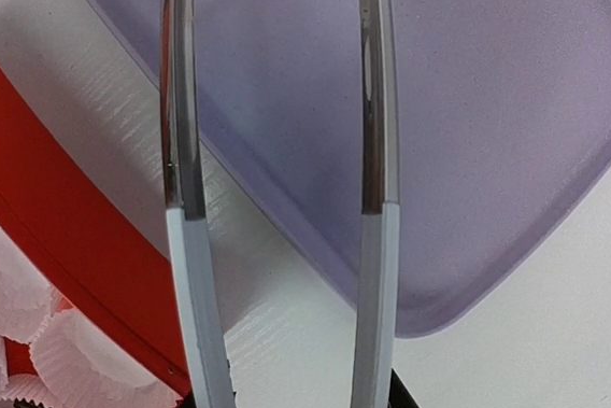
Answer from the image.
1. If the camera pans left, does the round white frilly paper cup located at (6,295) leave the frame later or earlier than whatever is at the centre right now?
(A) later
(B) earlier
A
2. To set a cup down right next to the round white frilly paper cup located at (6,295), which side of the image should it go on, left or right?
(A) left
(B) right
A
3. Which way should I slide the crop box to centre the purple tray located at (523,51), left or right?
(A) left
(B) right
B
